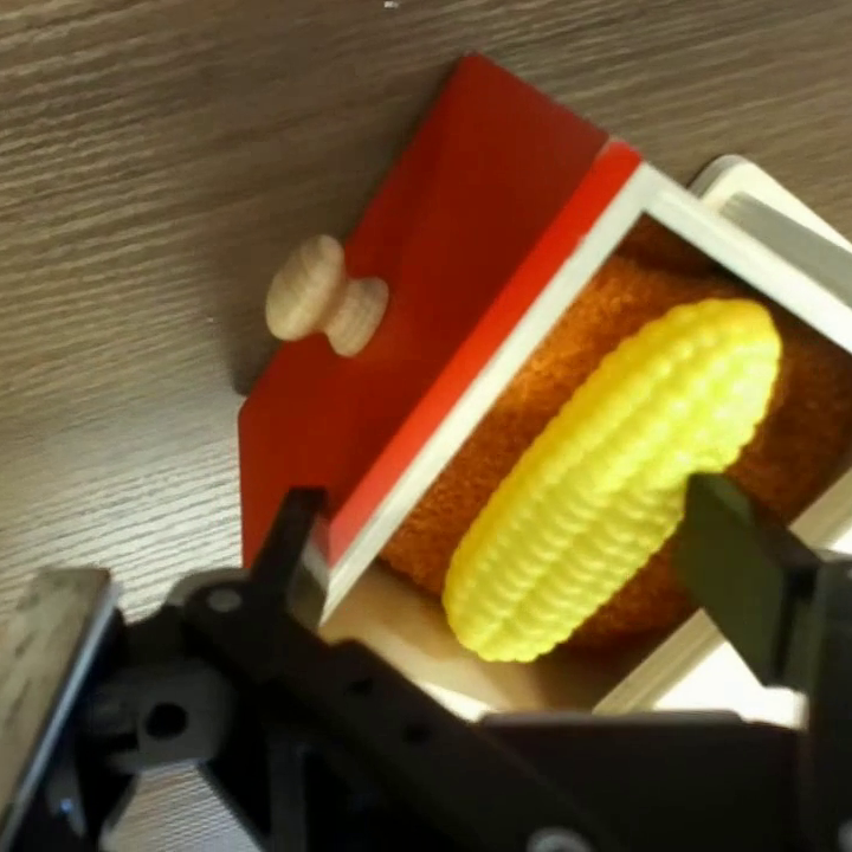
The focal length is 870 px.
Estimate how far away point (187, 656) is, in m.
0.113
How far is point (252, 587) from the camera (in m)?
0.120
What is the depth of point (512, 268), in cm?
14.4
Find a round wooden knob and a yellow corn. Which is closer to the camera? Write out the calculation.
Round wooden knob: at (330, 303), depth ≈ 19.1 cm
Yellow corn: at (662, 415), depth ≈ 16.1 cm
Compare the depths: 16.1 < 19.1
Closer: yellow corn
